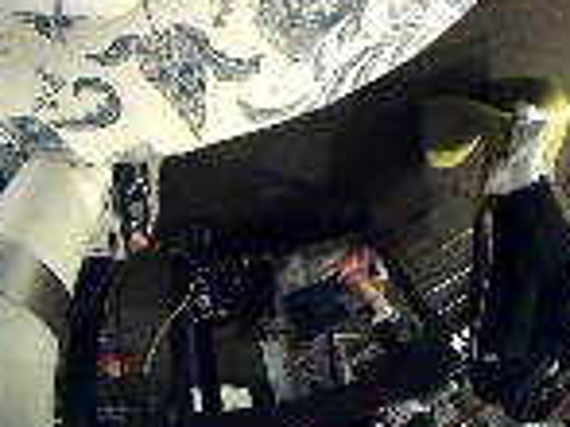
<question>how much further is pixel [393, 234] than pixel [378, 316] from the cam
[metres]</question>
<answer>by 0.47 m</answer>
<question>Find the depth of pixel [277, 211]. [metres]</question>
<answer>Somewhere near 1.44 m.</answer>
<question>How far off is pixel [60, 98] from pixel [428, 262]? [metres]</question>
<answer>Straight line: 2.39 m.</answer>
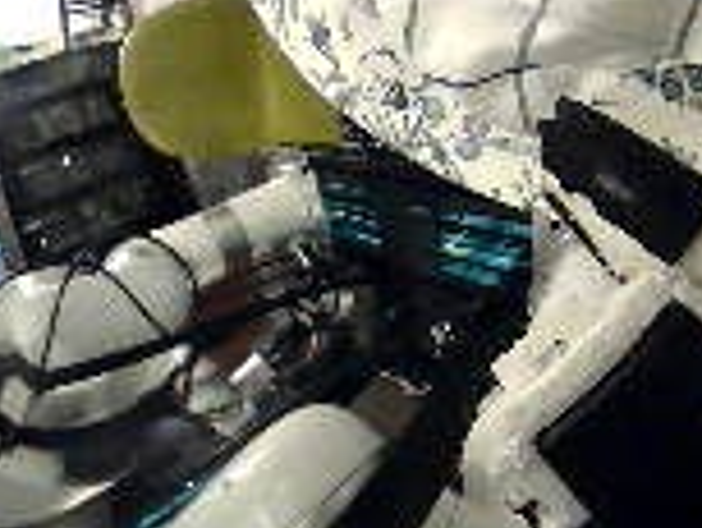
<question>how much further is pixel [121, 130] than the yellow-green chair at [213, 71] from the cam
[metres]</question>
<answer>by 2.31 m</answer>
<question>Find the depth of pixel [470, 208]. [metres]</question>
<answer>Somewhere near 0.36 m.</answer>
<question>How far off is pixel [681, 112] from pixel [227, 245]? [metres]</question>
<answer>Straight line: 0.50 m.</answer>
